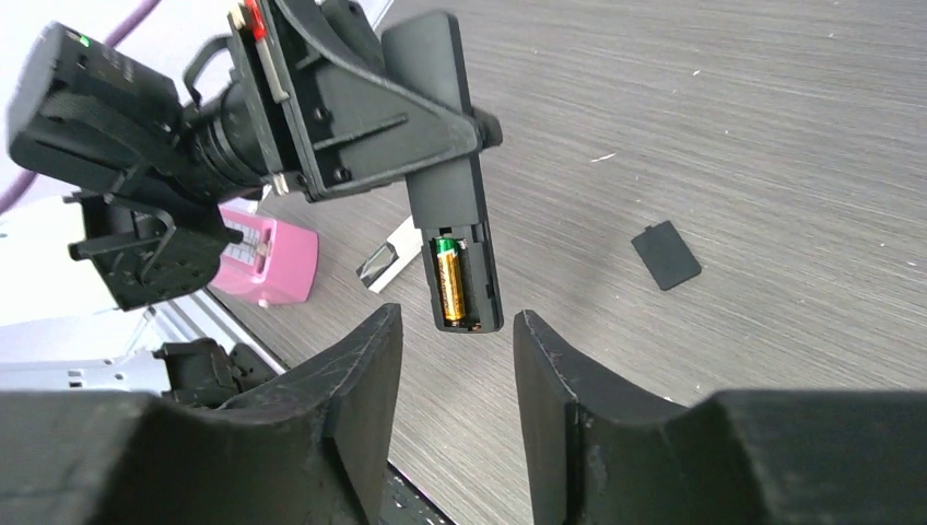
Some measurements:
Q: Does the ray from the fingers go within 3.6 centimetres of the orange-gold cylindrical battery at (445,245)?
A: no
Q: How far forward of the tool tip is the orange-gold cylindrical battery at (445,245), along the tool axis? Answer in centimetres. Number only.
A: 7.1
